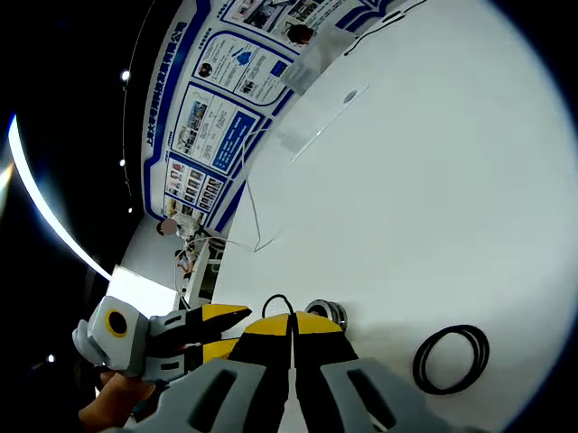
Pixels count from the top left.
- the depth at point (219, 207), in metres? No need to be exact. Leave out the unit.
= 3.4
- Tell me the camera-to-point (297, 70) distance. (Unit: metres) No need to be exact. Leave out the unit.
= 0.7
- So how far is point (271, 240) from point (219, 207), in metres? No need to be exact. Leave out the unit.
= 3.3
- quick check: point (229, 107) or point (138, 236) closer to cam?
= point (229, 107)
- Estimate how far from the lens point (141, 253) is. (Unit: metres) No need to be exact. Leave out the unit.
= 3.3
